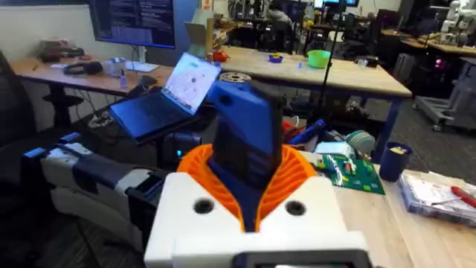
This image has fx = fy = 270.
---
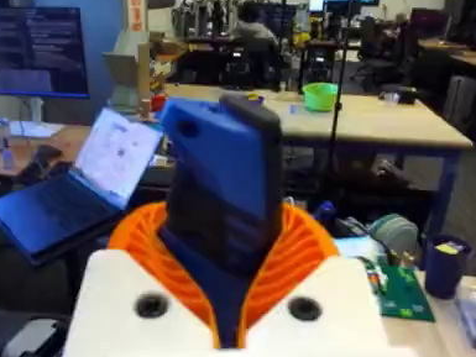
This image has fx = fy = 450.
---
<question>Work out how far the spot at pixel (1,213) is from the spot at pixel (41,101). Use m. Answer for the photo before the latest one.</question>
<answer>0.87 m</answer>
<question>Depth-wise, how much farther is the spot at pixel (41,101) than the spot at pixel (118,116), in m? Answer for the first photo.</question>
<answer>1.00 m</answer>
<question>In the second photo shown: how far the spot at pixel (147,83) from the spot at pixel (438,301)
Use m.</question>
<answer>1.98 m</answer>
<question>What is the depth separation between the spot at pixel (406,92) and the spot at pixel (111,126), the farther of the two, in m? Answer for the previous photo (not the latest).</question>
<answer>0.60 m</answer>
